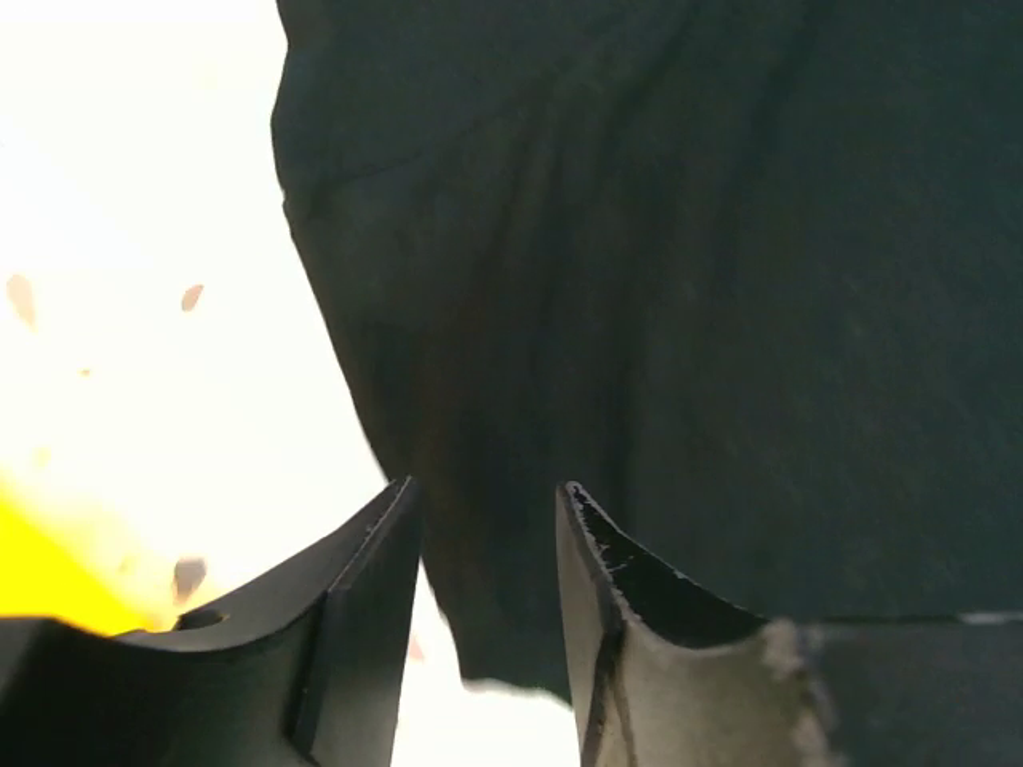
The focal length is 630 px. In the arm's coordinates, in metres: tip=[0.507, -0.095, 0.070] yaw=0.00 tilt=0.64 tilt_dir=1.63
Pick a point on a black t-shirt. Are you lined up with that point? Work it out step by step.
Black t-shirt: at (680, 256)
Where the gripper would land if lowered vertically: (501, 432)
Offset right in the image: about 0.054 m
Offset up in the image: about 0.055 m
Image right, in the arm's axes = (cos(yaw), sin(yaw)) = (cos(0.00), sin(0.00)) = (1.000, 0.000)
Image up, in the arm's axes = (-sin(yaw), cos(yaw)) = (0.000, 1.000)
Move = offset right * image right + offset up * image up = 0.054 * (1.000, 0.000) + 0.055 * (0.000, 1.000) = (0.054, 0.055) m
Target = tip + move = (0.507, -0.095) + (0.054, 0.055) = (0.561, -0.040) m
Length of the move = sqrt(0.054^2 + 0.055^2) = 0.077 m
Lined up (within 0.02 m)? 0.077 >= 0.02, so no
